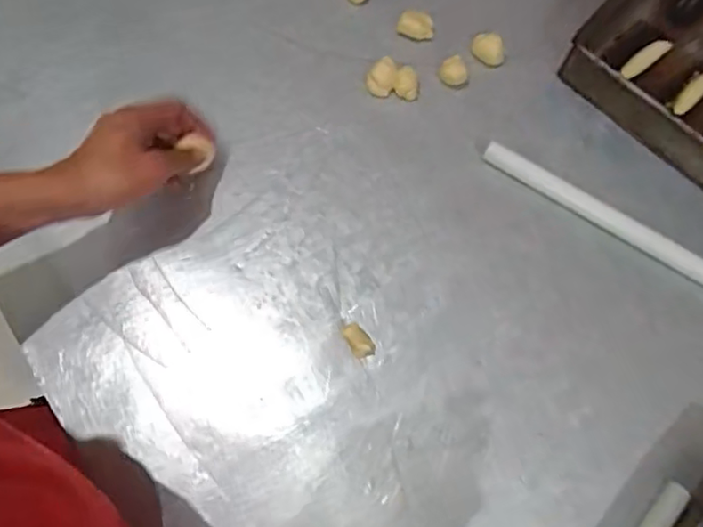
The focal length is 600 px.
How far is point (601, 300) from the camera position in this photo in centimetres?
56.6

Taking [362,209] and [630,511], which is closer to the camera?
[630,511]

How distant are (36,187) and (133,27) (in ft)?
0.95

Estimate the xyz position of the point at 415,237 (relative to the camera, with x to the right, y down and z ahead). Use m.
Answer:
(0.063, -0.026, 0.594)

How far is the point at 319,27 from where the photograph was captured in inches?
26.22

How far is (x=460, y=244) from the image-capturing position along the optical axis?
589 mm

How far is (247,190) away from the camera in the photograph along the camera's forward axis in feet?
1.98

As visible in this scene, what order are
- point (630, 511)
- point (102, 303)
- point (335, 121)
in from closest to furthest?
point (630, 511), point (102, 303), point (335, 121)

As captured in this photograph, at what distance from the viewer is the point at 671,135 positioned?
58.6 centimetres

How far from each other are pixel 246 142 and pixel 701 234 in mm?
470

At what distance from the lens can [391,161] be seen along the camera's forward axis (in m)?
0.62

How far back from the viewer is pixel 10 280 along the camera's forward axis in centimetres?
57.9

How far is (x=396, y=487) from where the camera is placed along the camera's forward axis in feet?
1.72

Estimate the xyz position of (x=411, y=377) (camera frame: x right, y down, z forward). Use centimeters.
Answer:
(5.6, 10.6, 55.4)

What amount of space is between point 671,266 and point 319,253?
342 mm

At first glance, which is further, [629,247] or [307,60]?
[307,60]

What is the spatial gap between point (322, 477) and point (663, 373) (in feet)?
1.07

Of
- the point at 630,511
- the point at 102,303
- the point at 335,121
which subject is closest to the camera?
the point at 630,511

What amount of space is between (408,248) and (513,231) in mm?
104

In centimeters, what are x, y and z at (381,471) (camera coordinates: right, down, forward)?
(2.6, 18.4, 52.7)

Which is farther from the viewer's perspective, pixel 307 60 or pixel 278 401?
pixel 307 60

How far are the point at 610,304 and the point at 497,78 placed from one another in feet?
0.88

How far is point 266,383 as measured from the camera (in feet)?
1.82
